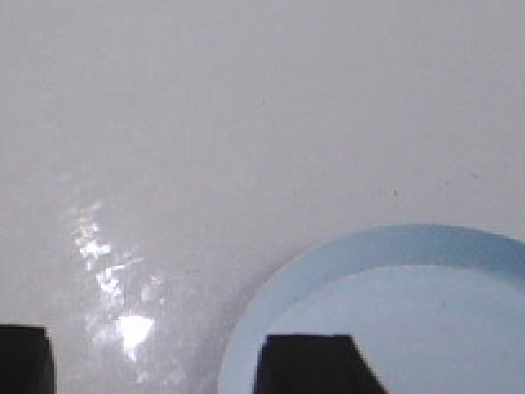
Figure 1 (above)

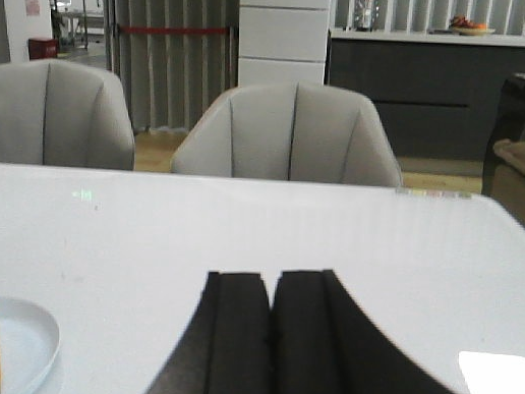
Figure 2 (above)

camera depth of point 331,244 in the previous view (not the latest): 14.8 inches
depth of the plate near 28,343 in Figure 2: 19.2 inches
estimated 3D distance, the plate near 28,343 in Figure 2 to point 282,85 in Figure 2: 30.8 inches
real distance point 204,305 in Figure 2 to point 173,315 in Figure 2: 17.8 inches
